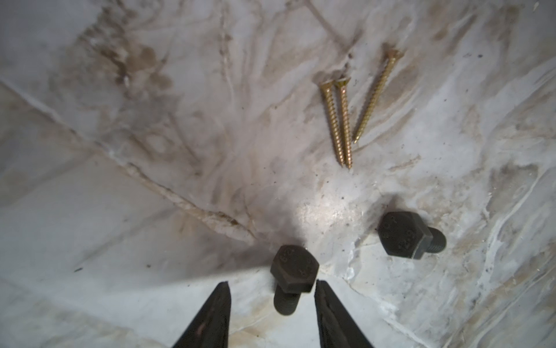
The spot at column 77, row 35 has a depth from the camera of 0.07 m.
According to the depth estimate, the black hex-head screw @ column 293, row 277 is 0.09 m from the camera.
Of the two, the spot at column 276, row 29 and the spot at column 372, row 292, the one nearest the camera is the spot at column 276, row 29.
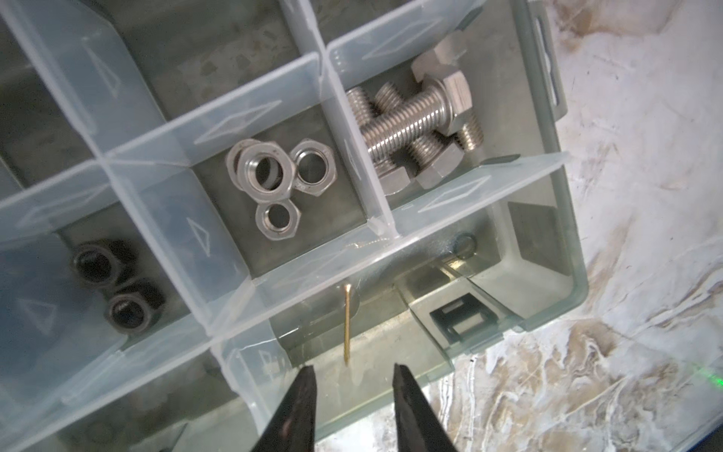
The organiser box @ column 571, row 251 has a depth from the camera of 0.12 m.
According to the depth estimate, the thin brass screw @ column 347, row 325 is 0.16 m from the camera.
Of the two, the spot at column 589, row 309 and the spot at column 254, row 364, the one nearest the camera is the spot at column 254, row 364.
